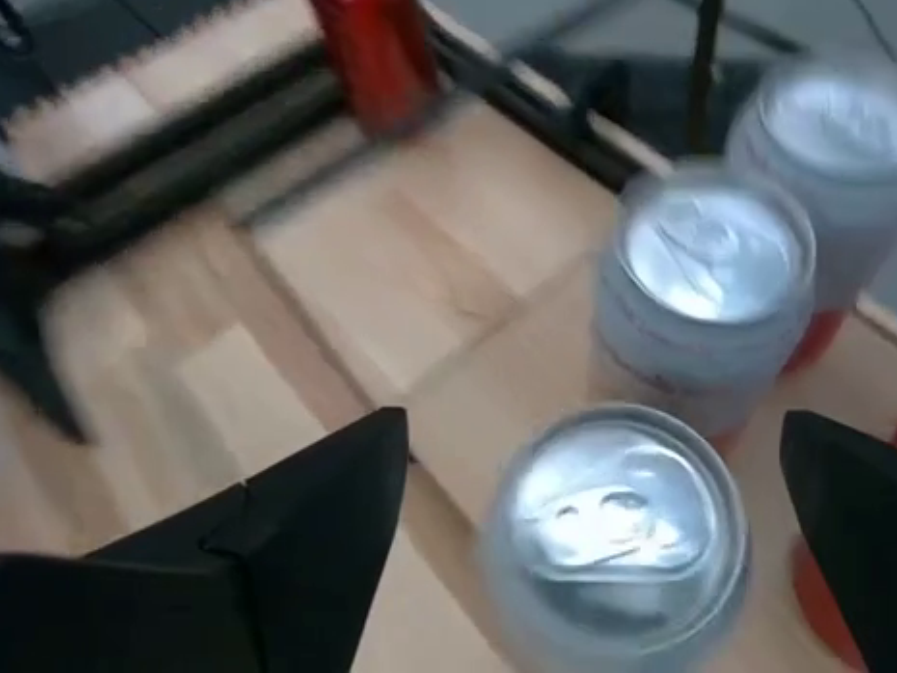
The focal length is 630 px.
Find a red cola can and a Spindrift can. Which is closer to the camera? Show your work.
Red cola can: pixel (367, 8), depth ≈ 35.2 cm
Spindrift can: pixel (838, 130), depth ≈ 19.1 cm
Depths: 19.1 < 35.2
Answer: Spindrift can
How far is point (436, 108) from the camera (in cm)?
43.9
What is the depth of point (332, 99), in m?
0.450
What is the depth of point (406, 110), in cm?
41.9
